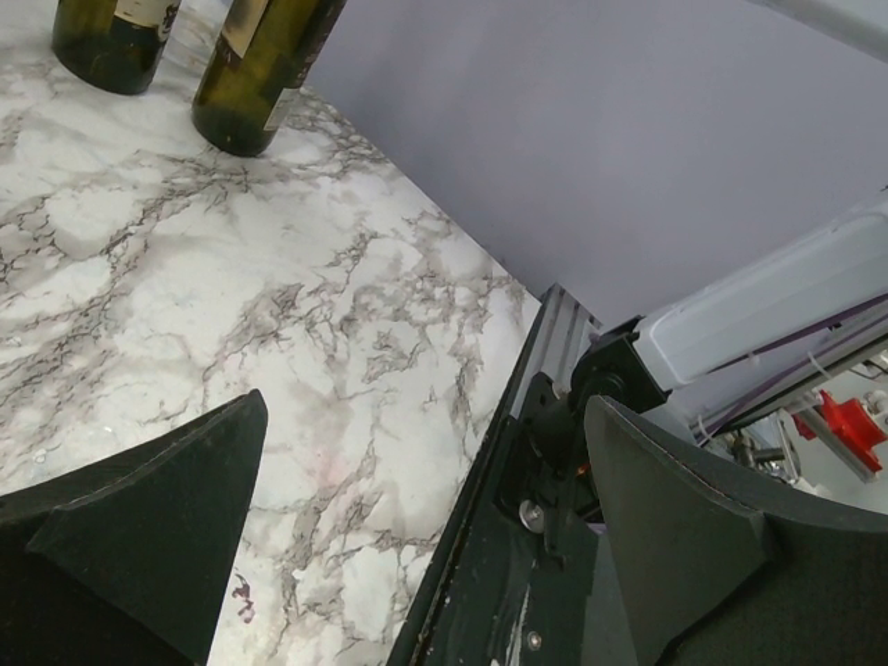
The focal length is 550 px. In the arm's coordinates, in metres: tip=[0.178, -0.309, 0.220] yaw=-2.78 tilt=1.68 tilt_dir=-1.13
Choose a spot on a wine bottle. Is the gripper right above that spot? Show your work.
Wine bottle: pixel (269, 42)
Where the gripper would land: (180, 633)
Error right in the image ≈ -0.110 m, ignoring height (the point only appears right of the landing spot because of the viewpoint)
Error up in the image ≈ 0.384 m
Image right, in the arm's axes = (cos(yaw), sin(yaw)) = (cos(-2.78), sin(-2.78)) = (-0.935, -0.354)
Image up, in the arm's axes = (-sin(yaw), cos(yaw)) = (0.354, -0.935)
Move = error right · image right + error up · image up = -0.110 · (-0.935, -0.354) + 0.384 · (0.354, -0.935) = (0.239, -0.320) m
Target = tip + move = (0.178, -0.309) + (0.239, -0.320) = (0.417, -0.629) m
Length of the move = √(0.239² + (-0.320)²) = 0.399 m
Lined up (within 0.02 m)? 0.399 ≥ 0.02, so no
